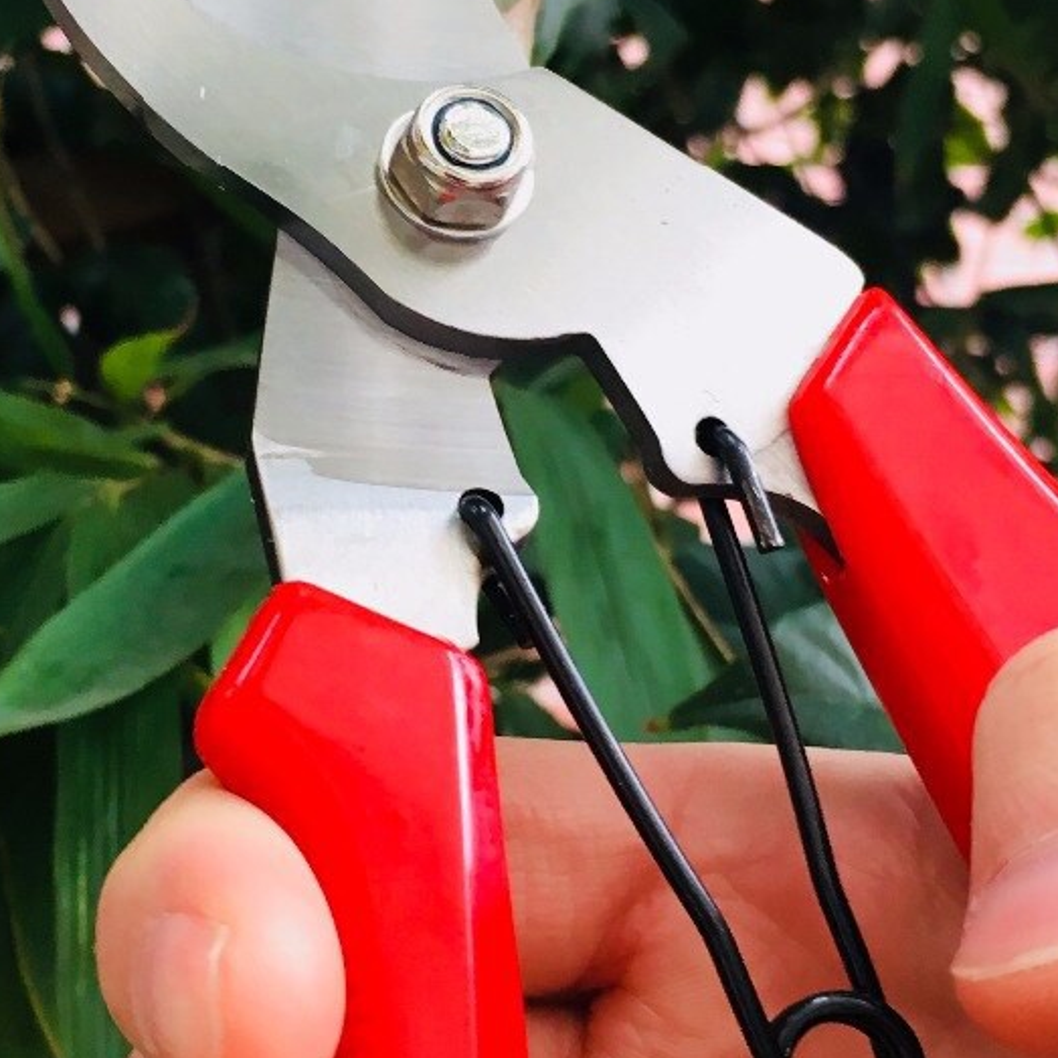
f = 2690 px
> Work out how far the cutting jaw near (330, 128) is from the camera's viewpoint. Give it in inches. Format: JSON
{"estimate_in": 8.9}
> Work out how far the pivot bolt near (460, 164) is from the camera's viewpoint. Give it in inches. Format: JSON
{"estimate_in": 8.6}
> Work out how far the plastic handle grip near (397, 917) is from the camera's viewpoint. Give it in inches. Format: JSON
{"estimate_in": 7.9}
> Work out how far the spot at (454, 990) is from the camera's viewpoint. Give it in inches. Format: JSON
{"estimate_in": 7.8}
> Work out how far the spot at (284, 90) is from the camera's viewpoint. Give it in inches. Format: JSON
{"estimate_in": 8.8}
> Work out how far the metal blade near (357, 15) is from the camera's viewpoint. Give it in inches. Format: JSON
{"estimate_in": 9.0}
